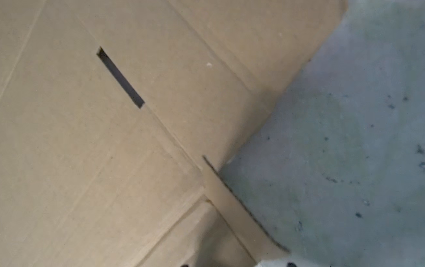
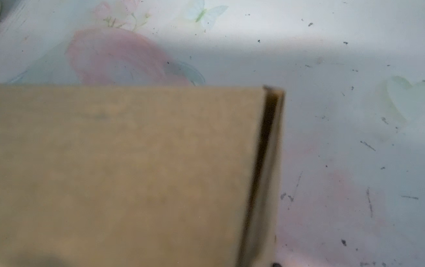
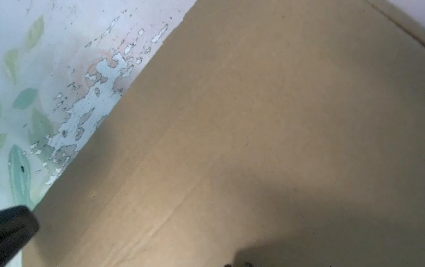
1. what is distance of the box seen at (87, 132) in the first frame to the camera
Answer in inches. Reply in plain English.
About 5 inches from the camera.
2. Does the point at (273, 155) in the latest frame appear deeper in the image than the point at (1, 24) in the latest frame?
no
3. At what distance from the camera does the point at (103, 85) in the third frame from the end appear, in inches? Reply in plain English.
5 inches from the camera.
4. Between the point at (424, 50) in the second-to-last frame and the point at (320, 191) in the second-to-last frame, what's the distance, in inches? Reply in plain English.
Looks like 5 inches.
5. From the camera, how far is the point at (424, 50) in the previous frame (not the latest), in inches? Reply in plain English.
Roughly 6 inches from the viewpoint.
